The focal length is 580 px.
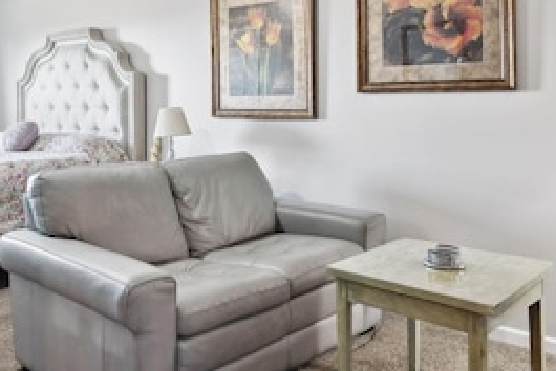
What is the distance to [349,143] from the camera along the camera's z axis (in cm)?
348

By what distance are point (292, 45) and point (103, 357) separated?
7.27 ft

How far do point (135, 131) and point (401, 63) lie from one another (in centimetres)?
201

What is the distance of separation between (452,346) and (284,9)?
2.02 metres

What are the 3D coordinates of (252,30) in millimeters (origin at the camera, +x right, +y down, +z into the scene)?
(-174, -1005, 3679)

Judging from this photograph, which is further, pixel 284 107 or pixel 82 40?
pixel 82 40

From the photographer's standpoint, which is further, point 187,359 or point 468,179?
point 468,179

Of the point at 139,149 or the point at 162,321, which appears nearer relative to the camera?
the point at 162,321

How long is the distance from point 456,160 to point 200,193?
1.30 metres

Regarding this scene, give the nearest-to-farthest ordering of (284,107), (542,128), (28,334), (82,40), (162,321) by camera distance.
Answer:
1. (162,321)
2. (28,334)
3. (542,128)
4. (284,107)
5. (82,40)

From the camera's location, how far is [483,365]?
1.95m

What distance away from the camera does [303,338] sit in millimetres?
2652

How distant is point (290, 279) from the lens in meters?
2.52

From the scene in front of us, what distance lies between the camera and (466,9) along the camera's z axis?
3.00 metres

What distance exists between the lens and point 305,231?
10.4 feet

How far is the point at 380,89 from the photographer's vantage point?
329cm

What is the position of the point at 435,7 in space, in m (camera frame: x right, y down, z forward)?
(0.77, -0.92, 3.07)

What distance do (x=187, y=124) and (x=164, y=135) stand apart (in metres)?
0.26

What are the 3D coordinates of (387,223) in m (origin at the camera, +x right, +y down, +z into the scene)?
(0.54, 0.18, 3.34)

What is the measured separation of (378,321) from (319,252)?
67cm

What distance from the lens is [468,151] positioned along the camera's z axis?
10.3 ft

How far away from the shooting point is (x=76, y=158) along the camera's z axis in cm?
401

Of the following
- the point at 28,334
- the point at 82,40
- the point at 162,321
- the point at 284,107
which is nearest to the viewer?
the point at 162,321
